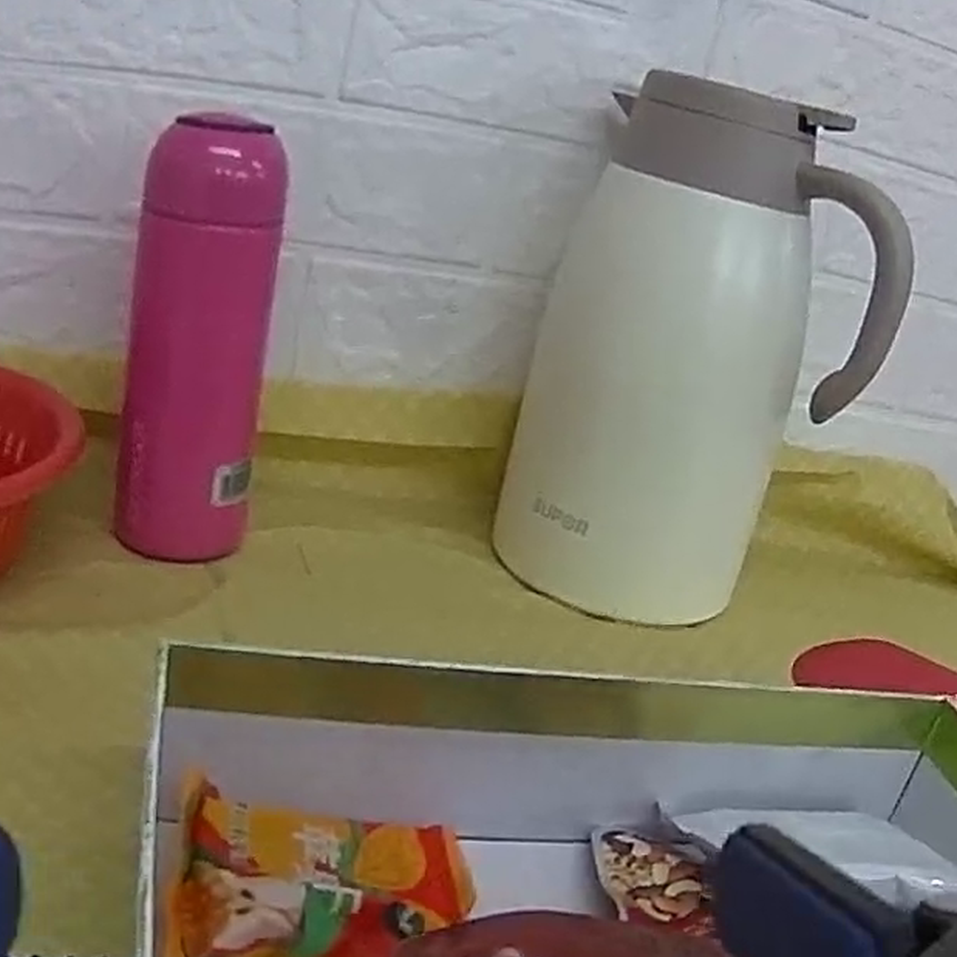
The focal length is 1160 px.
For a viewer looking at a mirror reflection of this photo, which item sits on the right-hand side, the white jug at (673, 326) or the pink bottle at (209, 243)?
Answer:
The pink bottle.
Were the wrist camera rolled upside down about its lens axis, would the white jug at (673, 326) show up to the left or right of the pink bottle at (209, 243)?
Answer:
Left.
